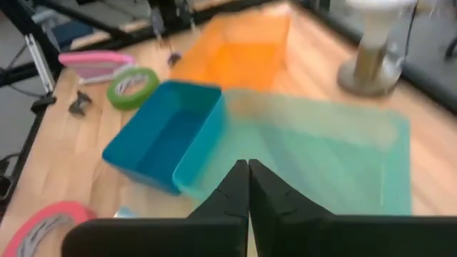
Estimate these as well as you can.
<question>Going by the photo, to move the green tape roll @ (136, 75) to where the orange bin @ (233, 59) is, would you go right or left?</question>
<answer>Right</answer>
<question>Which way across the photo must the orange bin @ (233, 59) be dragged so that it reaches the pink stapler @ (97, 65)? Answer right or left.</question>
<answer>Left</answer>
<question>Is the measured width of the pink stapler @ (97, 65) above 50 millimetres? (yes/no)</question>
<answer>Yes</answer>
